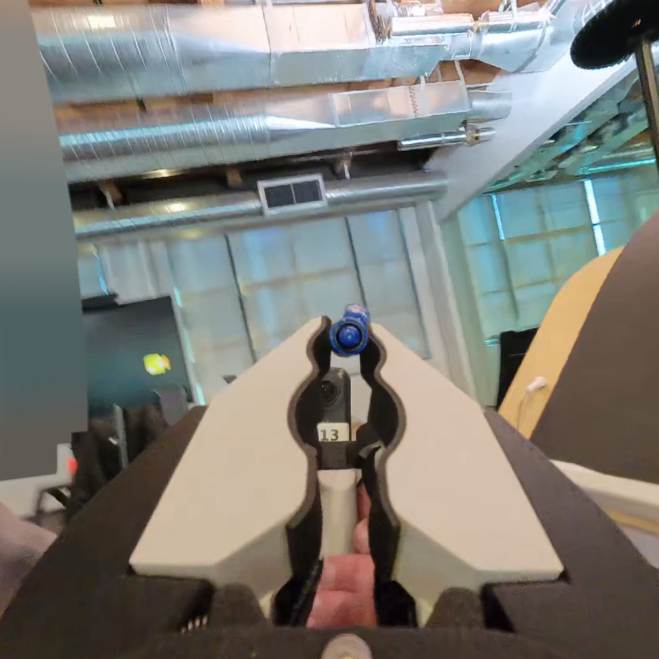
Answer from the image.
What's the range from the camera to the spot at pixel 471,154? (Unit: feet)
15.1

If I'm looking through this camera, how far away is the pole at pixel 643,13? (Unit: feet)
4.8

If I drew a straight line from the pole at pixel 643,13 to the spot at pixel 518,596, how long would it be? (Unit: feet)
6.6

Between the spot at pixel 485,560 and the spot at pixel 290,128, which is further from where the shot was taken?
spot at pixel 290,128

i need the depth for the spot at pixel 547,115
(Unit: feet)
11.4

